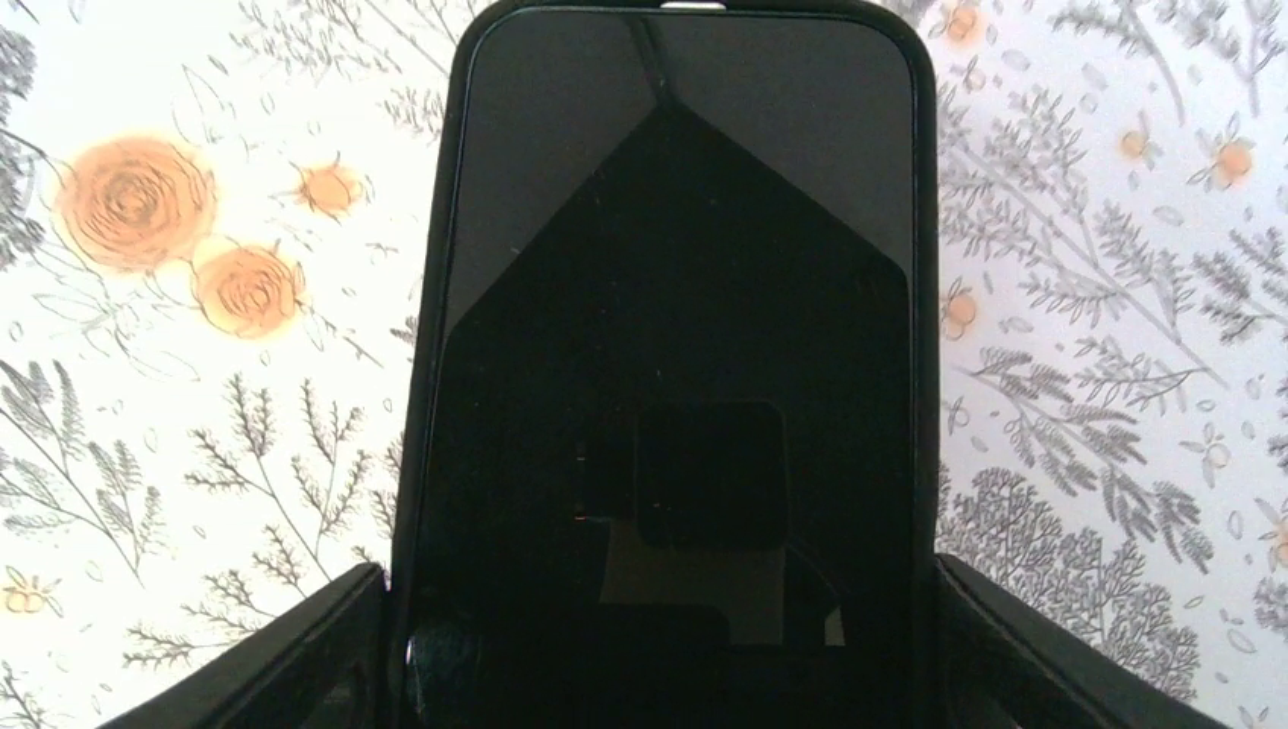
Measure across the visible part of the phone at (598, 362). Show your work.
True size ≈ 7.2 cm
Edge pixels: (415, 362), (937, 362)
Apparent size = 937 - 415 = 522 px
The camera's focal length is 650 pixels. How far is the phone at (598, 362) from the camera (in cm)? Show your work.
Distance = focal length * true size / apparent size = 650 * 7.2 / 522 = 9.0 cm
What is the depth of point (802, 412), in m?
0.087
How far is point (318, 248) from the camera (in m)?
0.194
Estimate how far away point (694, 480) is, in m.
0.087
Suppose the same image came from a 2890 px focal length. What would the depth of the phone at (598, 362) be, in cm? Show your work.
Distance = focal length * true size / apparent size = 2890 * 7.2 / 522 = 39.9 cm
